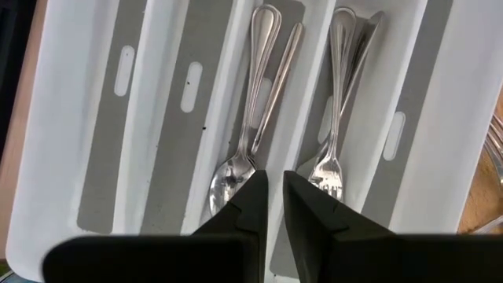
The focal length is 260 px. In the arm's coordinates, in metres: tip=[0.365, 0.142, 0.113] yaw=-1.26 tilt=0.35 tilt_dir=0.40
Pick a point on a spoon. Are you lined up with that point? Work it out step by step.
Spoon: at (234, 172)
Spot straight below the gripper: (266, 161)
Error right in the picture: about -0.025 m
Error up in the picture: about -0.007 m
Picture right, in the arm's axes = (cos(yaw), sin(yaw)) = (cos(-1.26), sin(-1.26)) = (0.306, -0.952)
Picture up, in the arm's axes = (-sin(yaw), cos(yaw)) = (0.952, 0.306)
Move = error right * picture right + error up * picture up = -0.025 * (0.306, -0.952) + (-0.007) * (0.952, 0.306) = (-0.014, 0.022) m
New position = tip + move = (0.365, 0.142) + (-0.014, 0.022) = (0.351, 0.164) m
Distance to move = sqrt((-0.014)^2 + 0.022^2) = 0.026 m
Lined up (within 0.02 m)? 0.026 >= 0.02, so no
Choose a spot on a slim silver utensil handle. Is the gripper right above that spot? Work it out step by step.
Slim silver utensil handle: at (280, 79)
Spot straight below the gripper: (266, 161)
Error right in the picture: about 0.010 m
Error up in the picture: about 0.068 m
Picture right, in the arm's axes = (cos(yaw), sin(yaw)) = (cos(-1.26), sin(-1.26)) = (0.306, -0.952)
Picture up, in the arm's axes = (-sin(yaw), cos(yaw)) = (0.952, 0.306)
Move = error right * picture right + error up * picture up = 0.010 * (0.306, -0.952) + 0.068 * (0.952, 0.306) = (0.068, 0.011) m
New position = tip + move = (0.365, 0.142) + (0.068, 0.011) = (0.433, 0.153) m
Distance to move = sqrt(0.068^2 + 0.011^2) = 0.069 m
Lined up (within 0.02 m)? 0.069 >= 0.02, so no
